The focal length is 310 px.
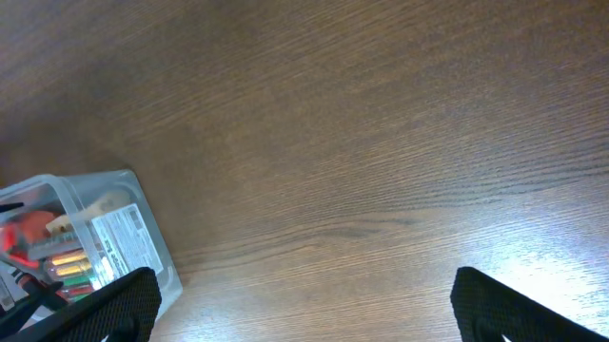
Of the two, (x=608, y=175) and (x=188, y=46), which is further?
(x=188, y=46)

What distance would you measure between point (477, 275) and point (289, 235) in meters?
0.256

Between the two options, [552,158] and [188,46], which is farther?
[188,46]

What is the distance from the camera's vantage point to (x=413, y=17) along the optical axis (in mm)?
265

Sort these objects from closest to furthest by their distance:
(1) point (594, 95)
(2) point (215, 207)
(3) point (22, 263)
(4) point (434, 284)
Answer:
(1) point (594, 95)
(4) point (434, 284)
(2) point (215, 207)
(3) point (22, 263)

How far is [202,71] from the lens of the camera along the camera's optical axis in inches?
12.58

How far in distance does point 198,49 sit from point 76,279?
1.051ft

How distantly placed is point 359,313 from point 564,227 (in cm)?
20.5

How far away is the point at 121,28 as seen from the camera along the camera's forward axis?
0.334 m

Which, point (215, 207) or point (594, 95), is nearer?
point (594, 95)

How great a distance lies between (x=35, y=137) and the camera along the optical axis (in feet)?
1.278

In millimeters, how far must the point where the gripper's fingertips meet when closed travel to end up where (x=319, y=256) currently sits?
237

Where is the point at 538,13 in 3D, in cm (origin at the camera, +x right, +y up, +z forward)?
(18.8, 12.4, 24.3)

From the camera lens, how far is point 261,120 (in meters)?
0.313

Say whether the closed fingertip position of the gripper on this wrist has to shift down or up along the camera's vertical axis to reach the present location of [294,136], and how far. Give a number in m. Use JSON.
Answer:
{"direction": "up", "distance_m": 0.068}

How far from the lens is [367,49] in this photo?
0.912 feet

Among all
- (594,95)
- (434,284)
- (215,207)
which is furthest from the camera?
(215,207)

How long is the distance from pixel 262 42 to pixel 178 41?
0.093 metres

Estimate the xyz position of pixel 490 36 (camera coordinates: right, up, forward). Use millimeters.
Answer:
(157, 111, 254)

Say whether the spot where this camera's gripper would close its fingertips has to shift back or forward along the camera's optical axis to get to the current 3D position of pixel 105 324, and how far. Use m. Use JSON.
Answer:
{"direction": "back", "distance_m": 0.023}

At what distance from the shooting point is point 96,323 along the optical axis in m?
0.069

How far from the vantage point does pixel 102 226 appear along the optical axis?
0.951 ft

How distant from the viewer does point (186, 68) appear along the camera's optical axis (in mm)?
323

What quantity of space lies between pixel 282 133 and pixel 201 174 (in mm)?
105

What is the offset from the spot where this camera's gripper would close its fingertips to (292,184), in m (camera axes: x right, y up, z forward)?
(-0.009, 0.019, 0.223)

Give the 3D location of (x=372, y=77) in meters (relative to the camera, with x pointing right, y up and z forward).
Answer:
(0.065, 0.084, 0.281)

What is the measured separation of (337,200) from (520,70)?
0.193 metres
